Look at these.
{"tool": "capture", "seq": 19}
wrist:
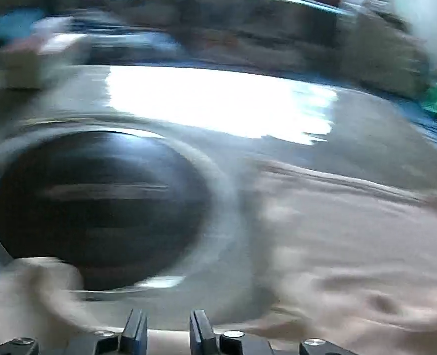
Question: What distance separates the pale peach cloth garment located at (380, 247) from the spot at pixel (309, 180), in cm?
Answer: Just about 11.1 cm.

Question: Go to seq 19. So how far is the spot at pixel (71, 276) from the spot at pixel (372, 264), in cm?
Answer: It comes to 26.3 cm.

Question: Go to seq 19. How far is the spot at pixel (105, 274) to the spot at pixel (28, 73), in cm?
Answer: Straight line: 36.5 cm.

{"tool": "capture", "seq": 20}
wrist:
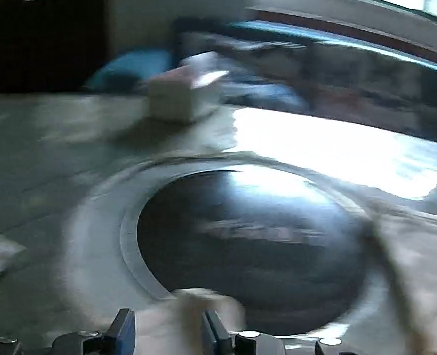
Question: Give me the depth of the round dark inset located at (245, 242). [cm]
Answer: Roughly 31.7 cm from the viewpoint.

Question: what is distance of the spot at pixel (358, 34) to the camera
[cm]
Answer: It's roughly 214.3 cm from the lens.

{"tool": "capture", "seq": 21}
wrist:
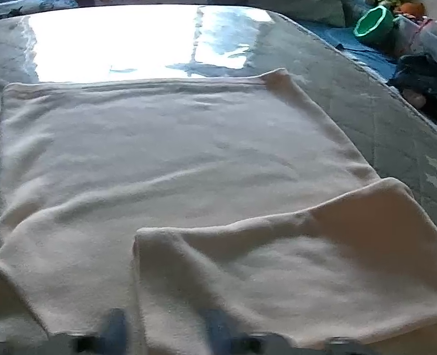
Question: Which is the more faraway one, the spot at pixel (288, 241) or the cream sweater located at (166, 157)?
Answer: I'd go with the cream sweater located at (166, 157).

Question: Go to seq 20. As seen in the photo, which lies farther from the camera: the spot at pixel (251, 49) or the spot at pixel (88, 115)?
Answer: I think the spot at pixel (251, 49).

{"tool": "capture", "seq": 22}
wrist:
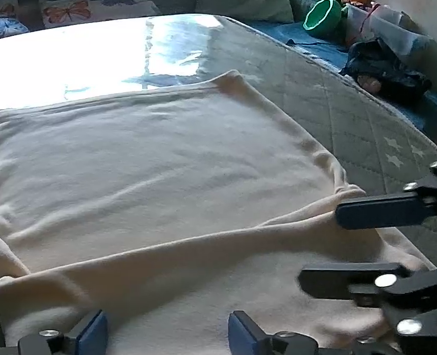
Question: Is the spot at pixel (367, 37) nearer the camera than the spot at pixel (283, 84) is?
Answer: no

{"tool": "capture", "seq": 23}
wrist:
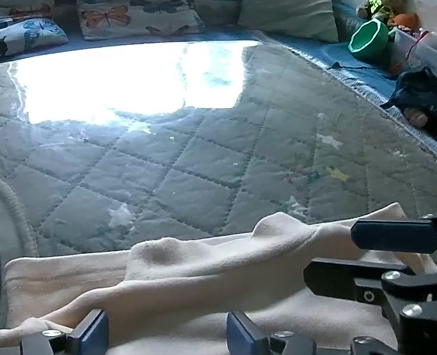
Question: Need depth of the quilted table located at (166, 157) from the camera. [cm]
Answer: 30.7 cm, roughly.

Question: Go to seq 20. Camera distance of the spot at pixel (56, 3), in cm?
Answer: 201.9 cm.

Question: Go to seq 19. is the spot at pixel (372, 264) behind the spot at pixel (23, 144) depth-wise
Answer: no

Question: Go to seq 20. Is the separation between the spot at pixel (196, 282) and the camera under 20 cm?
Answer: no

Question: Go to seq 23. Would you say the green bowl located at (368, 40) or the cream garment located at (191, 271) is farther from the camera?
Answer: The green bowl is deeper.

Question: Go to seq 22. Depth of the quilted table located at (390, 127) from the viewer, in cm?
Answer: Around 42.8 cm.

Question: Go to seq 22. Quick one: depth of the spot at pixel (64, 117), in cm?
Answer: About 30.7 cm from the camera.

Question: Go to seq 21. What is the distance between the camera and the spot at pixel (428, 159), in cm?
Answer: Somewhere near 36.8 cm.

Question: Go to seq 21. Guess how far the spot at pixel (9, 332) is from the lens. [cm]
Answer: 13.6 cm from the camera.

